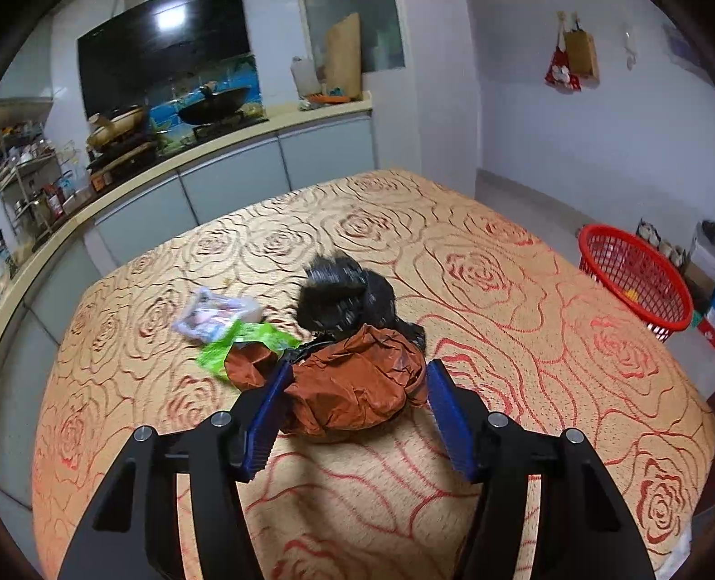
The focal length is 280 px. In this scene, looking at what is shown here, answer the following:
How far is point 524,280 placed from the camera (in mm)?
221

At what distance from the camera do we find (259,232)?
0.352 metres

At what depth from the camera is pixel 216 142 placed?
748 millimetres

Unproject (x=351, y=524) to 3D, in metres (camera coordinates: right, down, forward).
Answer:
(-0.003, 0.118, 0.103)

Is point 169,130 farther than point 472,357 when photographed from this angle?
Yes

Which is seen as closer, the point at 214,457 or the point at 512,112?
the point at 214,457

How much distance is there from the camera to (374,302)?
0.152 m

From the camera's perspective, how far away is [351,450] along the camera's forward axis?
5.39 inches

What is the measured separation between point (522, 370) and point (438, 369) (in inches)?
3.88

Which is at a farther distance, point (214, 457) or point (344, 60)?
point (344, 60)

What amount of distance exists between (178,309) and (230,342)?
122 millimetres

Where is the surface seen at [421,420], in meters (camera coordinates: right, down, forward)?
(0.037, 0.075, 0.146)

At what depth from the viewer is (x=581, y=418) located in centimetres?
11.9

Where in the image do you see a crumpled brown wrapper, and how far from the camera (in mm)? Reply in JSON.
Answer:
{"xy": [352, 388], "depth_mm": 106}

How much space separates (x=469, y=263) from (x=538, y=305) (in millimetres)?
78

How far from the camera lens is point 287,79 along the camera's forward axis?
3.767ft

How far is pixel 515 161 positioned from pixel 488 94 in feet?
1.970

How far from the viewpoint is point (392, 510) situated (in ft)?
0.354
